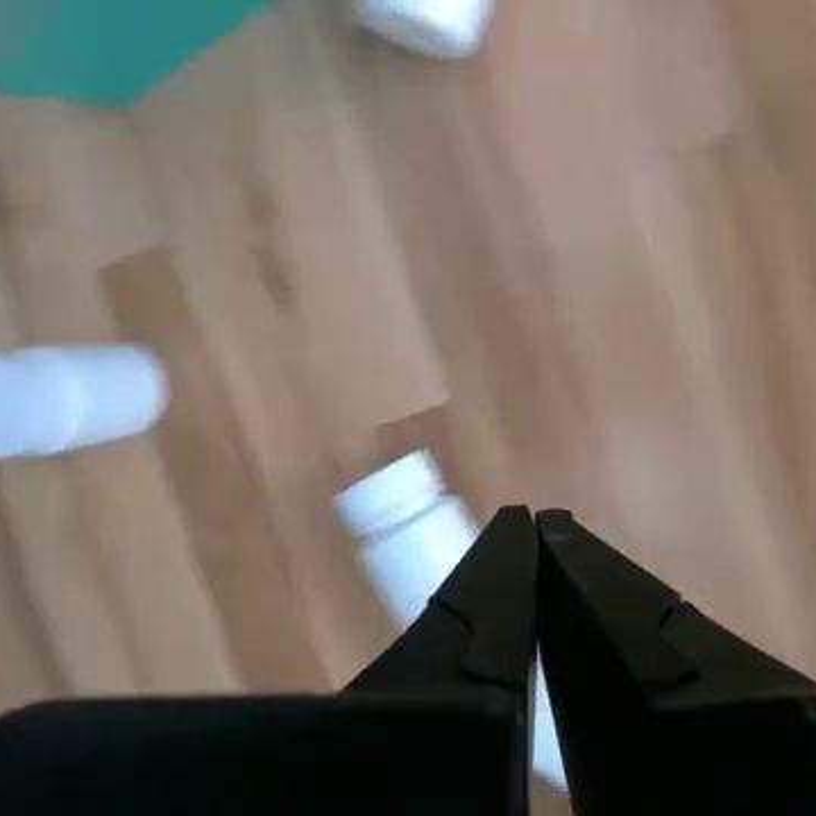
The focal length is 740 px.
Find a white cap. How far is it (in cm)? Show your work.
Location: (397, 490)
Edges: (345, 521), (439, 469)
Apparent span = √((439 - 345)² + (521 - 469)²) = 107 px
True span ≈ 3.8 cm
Depth = focal length · true span / apparent span = 740 · 3.8 / 107 = 26.3 cm
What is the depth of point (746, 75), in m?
0.247
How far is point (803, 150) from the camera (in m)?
0.246
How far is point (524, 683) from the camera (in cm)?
6.0
